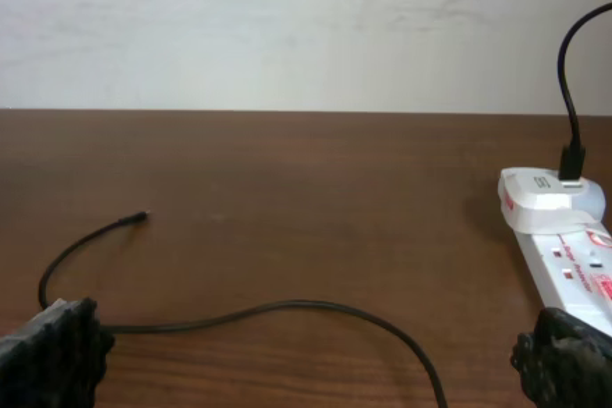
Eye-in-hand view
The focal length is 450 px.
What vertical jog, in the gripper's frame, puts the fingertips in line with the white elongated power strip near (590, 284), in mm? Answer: 129 mm down.
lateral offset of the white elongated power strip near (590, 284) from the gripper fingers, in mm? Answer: 181 mm to the right.
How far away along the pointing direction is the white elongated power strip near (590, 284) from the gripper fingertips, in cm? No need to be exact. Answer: Roughly 17 cm.
